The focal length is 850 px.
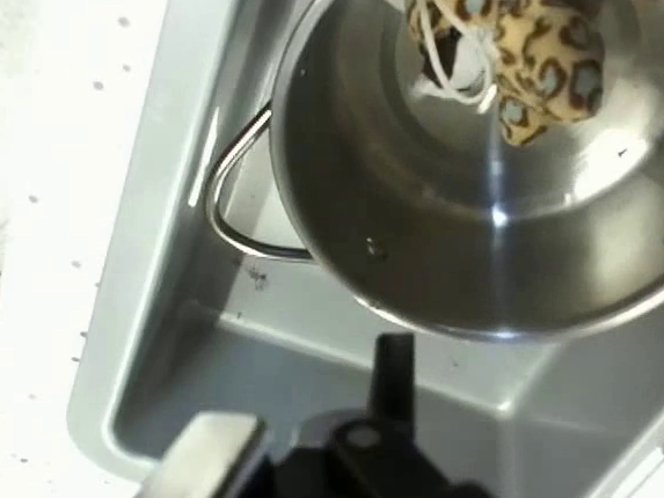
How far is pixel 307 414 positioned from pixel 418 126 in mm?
125

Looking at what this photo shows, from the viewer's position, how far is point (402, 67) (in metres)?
0.268

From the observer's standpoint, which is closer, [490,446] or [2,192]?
[490,446]

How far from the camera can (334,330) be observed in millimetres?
350

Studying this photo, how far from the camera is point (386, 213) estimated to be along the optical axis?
27.8cm

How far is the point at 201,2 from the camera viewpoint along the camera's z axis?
0.657ft

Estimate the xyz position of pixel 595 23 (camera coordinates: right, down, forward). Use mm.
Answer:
(77, -66, 243)

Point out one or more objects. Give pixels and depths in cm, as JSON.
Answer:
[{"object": "silver pot", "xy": [440, 255], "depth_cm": 28.0}, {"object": "plush toy", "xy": [551, 57], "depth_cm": 24.4}]

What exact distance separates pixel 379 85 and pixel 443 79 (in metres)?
0.020

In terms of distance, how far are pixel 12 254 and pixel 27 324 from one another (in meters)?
0.026

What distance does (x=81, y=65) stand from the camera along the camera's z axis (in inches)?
8.47

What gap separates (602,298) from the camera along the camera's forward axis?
25.5 cm

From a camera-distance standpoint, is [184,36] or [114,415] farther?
[114,415]

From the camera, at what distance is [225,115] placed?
233 millimetres

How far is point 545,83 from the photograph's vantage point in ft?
0.814

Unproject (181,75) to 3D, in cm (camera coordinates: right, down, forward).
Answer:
(-3.5, -4.1, 21.1)

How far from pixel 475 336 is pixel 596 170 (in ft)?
0.222

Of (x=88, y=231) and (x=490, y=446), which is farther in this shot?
(x=490, y=446)
